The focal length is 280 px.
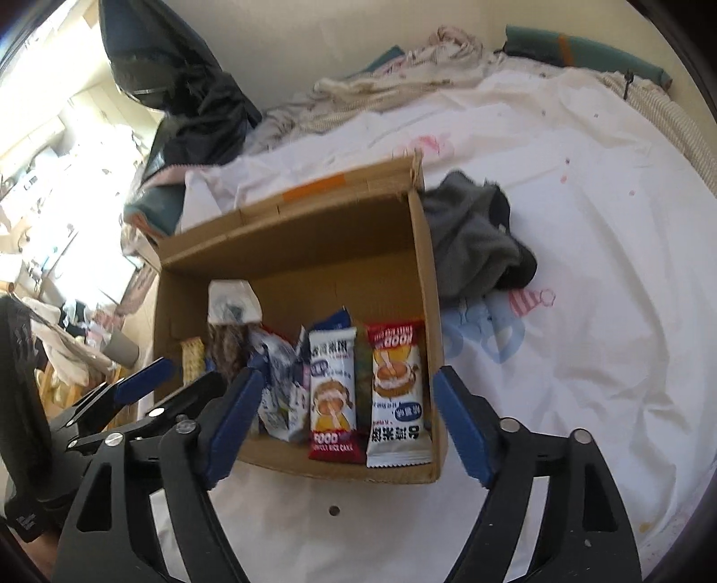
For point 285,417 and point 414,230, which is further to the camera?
point 285,417

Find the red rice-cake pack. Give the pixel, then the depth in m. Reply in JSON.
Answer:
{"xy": [397, 386], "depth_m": 0.179}

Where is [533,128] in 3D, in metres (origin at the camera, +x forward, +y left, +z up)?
(0.369, -0.363, 0.331)

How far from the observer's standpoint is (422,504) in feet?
0.586

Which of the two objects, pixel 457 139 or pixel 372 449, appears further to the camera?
pixel 457 139

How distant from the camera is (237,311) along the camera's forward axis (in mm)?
257

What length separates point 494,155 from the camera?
1.180 feet

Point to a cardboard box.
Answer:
(430,278)

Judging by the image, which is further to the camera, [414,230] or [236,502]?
[236,502]

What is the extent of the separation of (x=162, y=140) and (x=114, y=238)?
7.189 ft

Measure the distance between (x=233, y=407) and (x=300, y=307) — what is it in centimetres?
21.9

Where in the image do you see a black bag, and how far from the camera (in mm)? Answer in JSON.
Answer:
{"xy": [179, 90], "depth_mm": 664}

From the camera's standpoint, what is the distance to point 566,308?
210 millimetres

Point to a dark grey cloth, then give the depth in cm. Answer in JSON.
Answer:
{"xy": [475, 242], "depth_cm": 24.2}

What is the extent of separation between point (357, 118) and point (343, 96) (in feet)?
0.673

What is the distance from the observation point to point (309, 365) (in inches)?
8.58

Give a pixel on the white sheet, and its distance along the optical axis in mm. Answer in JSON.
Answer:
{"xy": [583, 269], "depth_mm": 212}

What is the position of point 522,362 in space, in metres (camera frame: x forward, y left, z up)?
(0.213, -0.161, -0.058)

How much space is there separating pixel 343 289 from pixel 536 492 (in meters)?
0.267

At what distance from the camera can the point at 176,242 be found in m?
0.295

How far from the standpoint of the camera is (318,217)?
0.653 feet

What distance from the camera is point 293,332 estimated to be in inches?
11.62
